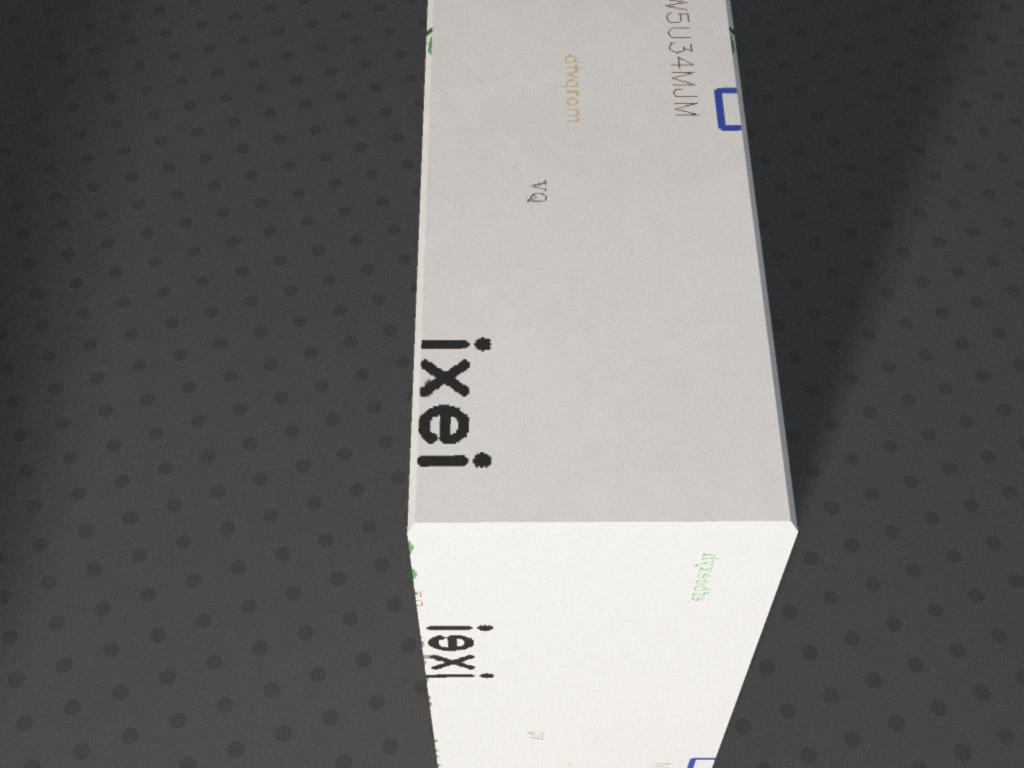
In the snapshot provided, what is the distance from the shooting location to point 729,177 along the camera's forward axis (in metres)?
0.176

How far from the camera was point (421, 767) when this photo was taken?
30.7cm

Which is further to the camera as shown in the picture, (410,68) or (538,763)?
(410,68)

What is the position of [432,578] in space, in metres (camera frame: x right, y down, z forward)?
(-0.009, 0.022, 0.160)

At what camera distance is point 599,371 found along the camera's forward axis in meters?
0.161

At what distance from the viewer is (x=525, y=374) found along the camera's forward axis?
160mm

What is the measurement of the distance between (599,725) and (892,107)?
0.873 ft

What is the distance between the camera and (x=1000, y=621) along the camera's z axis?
12.81 inches

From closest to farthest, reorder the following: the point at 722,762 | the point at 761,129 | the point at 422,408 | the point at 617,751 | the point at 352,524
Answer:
the point at 422,408, the point at 617,751, the point at 722,762, the point at 352,524, the point at 761,129

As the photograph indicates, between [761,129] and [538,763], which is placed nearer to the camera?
[538,763]

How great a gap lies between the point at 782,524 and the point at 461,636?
0.145 ft

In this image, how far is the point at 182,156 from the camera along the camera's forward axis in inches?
15.82

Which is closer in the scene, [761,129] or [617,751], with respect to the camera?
[617,751]

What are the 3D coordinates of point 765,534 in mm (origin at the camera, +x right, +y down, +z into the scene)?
(27, 16, 151)

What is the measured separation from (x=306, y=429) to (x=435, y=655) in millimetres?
181

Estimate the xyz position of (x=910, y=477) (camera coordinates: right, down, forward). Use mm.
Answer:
(96, 23, 346)

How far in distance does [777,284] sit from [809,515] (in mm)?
68

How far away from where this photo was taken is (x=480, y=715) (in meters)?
0.196

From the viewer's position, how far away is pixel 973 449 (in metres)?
0.350

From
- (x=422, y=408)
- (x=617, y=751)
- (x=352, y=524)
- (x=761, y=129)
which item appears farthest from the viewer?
(x=761, y=129)

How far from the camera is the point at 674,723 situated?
7.83 inches

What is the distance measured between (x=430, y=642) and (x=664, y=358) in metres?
0.046

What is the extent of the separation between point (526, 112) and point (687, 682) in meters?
0.076
